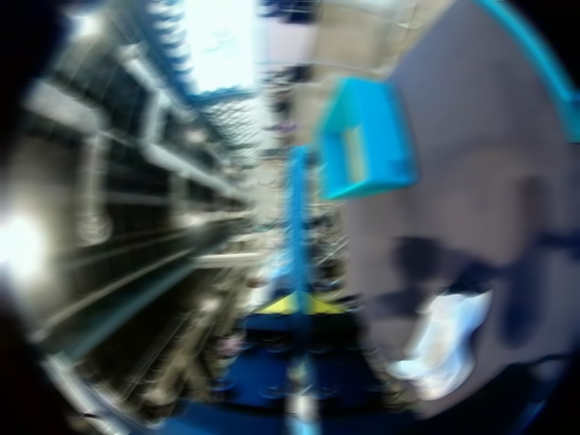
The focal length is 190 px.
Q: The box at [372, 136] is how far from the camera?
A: 1.3 feet
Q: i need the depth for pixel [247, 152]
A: 23.3 feet
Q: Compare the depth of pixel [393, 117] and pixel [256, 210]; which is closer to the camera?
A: pixel [393, 117]
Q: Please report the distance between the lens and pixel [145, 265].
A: 11.7 feet
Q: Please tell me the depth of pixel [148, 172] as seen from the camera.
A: 12.6 feet
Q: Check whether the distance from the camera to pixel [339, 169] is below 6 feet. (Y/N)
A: Y
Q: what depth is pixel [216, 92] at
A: 18.1 feet
